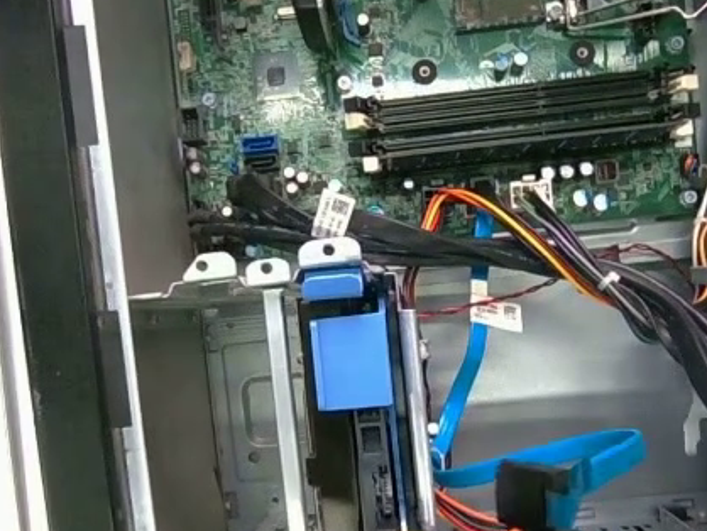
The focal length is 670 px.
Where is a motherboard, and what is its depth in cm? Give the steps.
Location: (386, 66)
Endpoints: (176, 76), (692, 76)
Span in the image = 692 - 176 = 516 px
Actual span ≈ 24.3 cm
Distance from the camera = focal length × actual span / span in the image = 670 × 24.3 / 516 = 31.6 cm
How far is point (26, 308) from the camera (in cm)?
17.8
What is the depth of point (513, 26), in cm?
32.1
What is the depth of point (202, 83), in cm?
33.0
